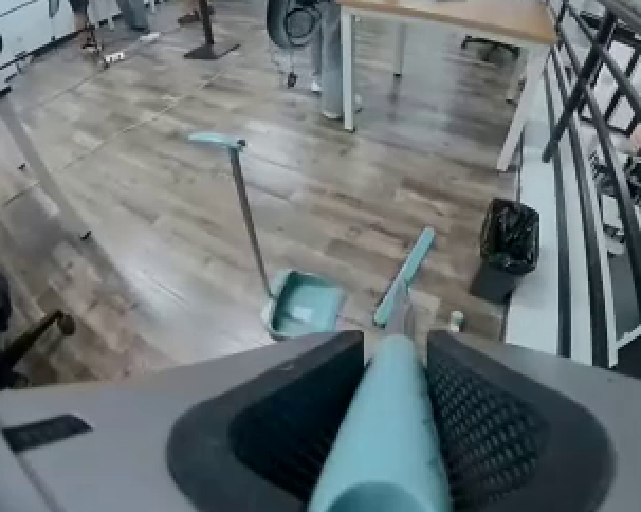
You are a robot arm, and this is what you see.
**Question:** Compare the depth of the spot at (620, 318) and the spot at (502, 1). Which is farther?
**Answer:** spot at (620, 318)

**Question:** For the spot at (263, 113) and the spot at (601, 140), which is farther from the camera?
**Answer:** spot at (263, 113)

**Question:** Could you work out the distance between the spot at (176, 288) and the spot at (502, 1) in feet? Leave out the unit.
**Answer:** 6.9

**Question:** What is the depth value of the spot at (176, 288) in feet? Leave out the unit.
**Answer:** 4.2

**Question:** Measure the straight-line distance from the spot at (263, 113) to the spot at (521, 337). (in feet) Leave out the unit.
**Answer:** 6.1

